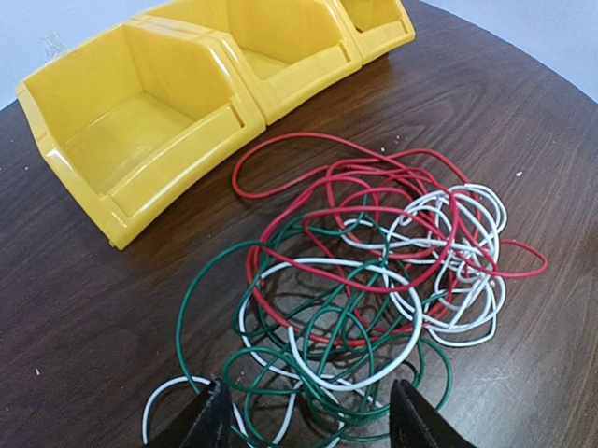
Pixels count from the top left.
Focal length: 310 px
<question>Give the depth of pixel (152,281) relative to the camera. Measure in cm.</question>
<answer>16.5 cm</answer>
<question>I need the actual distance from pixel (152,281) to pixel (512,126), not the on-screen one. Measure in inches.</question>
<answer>13.5 in</answer>
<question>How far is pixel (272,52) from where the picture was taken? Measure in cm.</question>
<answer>29.0 cm</answer>
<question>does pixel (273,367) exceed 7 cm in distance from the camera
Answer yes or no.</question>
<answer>Yes</answer>
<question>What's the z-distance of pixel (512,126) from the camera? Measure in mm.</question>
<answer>261 mm</answer>
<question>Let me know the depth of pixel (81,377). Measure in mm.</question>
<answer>131 mm</answer>
